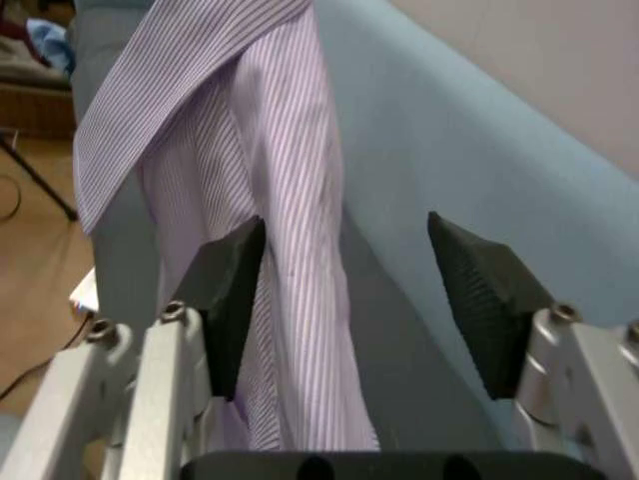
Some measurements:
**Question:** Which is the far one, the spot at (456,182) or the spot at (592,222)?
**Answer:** The spot at (456,182)

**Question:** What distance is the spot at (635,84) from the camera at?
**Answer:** Roughly 464 millimeters

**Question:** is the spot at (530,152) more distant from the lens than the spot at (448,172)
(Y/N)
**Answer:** N

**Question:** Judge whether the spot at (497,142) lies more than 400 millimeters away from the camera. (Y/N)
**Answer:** Y

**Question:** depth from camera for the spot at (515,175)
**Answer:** Roughly 543 millimeters

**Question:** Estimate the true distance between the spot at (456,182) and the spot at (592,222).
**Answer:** Roughly 220 millimeters

